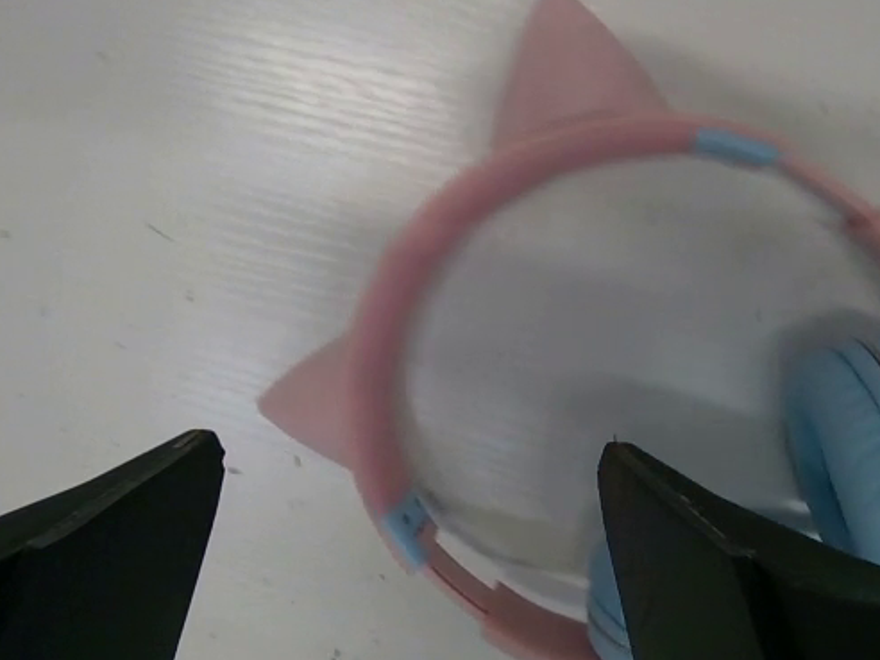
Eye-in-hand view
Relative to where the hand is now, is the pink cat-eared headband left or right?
right

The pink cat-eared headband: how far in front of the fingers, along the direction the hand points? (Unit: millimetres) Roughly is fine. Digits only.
118

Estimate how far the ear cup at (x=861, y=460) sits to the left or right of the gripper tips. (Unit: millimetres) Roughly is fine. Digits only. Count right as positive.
+115

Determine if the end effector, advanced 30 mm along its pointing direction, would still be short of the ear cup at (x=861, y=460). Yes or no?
no

